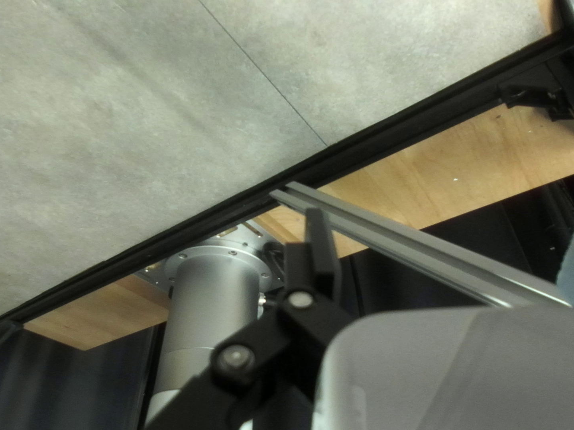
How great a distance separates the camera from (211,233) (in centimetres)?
42.2

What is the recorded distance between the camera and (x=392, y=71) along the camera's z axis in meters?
0.300

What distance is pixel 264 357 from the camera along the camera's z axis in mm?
102

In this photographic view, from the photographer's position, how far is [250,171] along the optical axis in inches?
14.88

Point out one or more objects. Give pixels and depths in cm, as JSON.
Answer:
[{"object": "grey metal rail", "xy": [409, 238], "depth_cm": 26.5}]

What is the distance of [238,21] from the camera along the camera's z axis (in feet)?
0.895

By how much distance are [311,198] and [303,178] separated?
2.8 cm

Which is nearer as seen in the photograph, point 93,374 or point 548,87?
point 548,87

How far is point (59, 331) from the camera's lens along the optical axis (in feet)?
2.124

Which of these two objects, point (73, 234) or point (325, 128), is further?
point (73, 234)

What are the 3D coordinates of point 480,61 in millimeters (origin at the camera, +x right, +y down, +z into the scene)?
(128, -102, 293)

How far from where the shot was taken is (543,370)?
72mm

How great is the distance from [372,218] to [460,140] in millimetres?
115

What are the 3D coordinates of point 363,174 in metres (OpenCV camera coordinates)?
(0.066, -0.035, 0.375)

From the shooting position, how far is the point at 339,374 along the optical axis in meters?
0.074

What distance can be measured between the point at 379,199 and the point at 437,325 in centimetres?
32.5

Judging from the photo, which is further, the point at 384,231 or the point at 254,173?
the point at 254,173

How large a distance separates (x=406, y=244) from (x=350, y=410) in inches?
8.26
